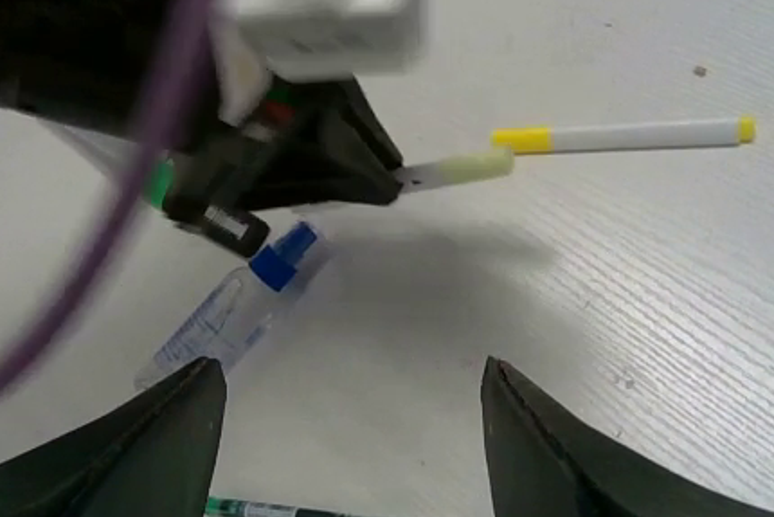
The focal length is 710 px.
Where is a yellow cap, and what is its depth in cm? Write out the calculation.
Position in the image: (535, 141)
Endpoints: (492, 142), (549, 139)
Size in the image = sqrt((549 - 492)^2 + (142 - 139)^2) = 57 px
Real size: about 3.0 cm
Depth = focal length * real size / size in the image = 710 * 3.0 / 57 = 37.4 cm
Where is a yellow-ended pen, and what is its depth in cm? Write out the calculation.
Position in the image: (711, 132)
Endpoints: (494, 144), (754, 130)
Size in the image = sqrt((754 - 494)^2 + (144 - 130)^2) = 260 px
Real size: about 12.2 cm
Depth = focal length * real size / size in the image = 710 * 12.2 / 260 = 33.3 cm
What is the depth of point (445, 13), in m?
0.411
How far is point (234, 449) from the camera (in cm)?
38.0
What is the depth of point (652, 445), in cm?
29.9
